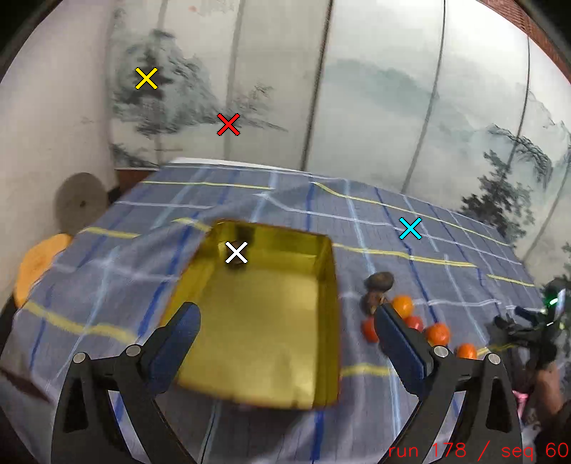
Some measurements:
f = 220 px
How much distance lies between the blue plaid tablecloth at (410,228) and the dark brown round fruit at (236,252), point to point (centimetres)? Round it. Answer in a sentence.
The direct distance between the blue plaid tablecloth at (410,228) and the dark brown round fruit at (236,252) works out to 41 centimeters.

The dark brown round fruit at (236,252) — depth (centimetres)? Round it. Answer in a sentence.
The dark brown round fruit at (236,252) appears at a camera distance of 31 centimeters.

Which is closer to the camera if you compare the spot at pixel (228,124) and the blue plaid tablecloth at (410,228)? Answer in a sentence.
For the spot at pixel (228,124) versus the blue plaid tablecloth at (410,228), closer to the camera is the blue plaid tablecloth at (410,228).

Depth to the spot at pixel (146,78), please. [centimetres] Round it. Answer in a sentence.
The distance between the lens and the spot at pixel (146,78) is 83 centimeters.

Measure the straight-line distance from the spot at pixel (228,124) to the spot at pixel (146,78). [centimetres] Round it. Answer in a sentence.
Measured in 3D, the distance from the spot at pixel (228,124) to the spot at pixel (146,78) is 67 centimeters.

